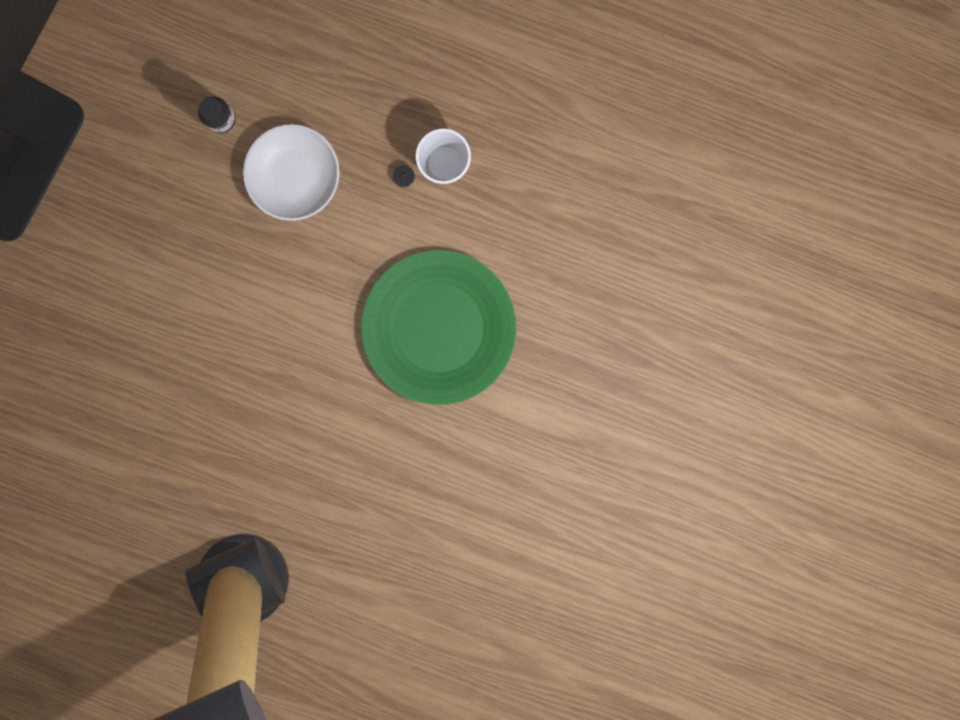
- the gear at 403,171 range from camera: 2.81 meters
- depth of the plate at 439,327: 2.82 meters
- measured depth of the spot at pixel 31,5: 2.61 meters
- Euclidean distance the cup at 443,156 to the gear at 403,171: 0.06 meters
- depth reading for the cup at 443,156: 2.82 meters
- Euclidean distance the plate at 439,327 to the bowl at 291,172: 0.30 meters
